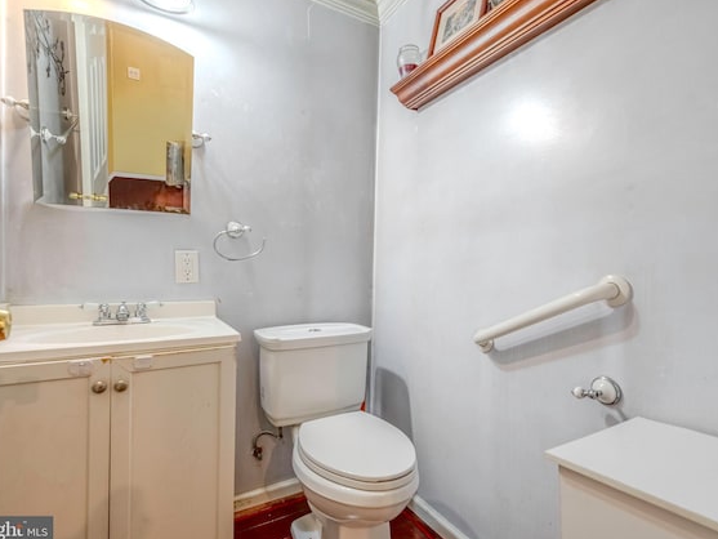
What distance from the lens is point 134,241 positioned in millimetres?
1442

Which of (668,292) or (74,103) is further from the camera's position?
(74,103)

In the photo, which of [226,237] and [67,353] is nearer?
[67,353]

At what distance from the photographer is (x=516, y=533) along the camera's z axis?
1.12 m

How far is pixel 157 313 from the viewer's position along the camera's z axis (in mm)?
1455

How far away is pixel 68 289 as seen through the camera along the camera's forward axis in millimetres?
1348

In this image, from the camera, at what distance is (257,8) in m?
1.63

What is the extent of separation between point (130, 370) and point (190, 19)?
1.34 m

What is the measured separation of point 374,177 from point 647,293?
52.9 inches

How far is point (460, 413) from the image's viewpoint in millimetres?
1359

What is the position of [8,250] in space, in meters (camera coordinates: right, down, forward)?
(-1.14, -0.06, 1.27)

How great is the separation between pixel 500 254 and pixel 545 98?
484mm

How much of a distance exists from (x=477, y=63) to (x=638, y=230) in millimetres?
770

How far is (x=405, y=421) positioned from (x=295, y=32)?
1.83 m

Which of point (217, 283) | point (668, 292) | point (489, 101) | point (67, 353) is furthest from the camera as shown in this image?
point (217, 283)

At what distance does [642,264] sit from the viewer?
0.85 m

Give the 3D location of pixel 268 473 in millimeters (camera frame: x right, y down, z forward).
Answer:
(-400, 916, 1684)

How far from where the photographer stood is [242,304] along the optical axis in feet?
5.33

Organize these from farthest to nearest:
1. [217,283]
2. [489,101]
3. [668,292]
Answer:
[217,283] → [489,101] → [668,292]

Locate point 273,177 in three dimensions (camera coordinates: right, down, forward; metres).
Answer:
(-0.38, -0.41, 1.68)

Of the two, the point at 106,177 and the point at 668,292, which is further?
the point at 106,177

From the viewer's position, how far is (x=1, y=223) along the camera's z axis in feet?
4.16

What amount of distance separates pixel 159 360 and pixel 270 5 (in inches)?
60.7
